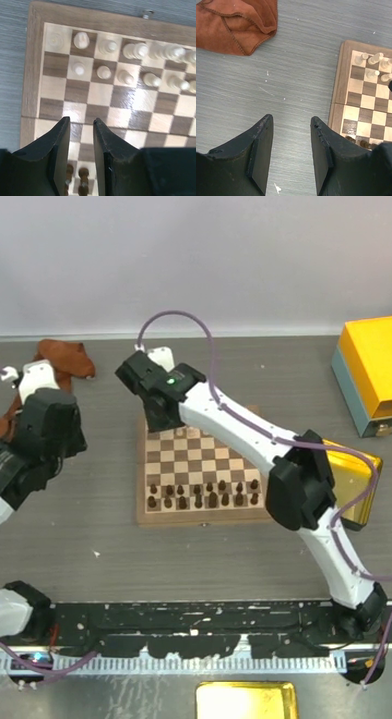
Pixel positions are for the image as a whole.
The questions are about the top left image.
The z-distance from the camera to the board at pixel column 31, row 82 is 225 millimetres.
Relative to my fingers, the board at pixel column 31, row 82 is on my left.
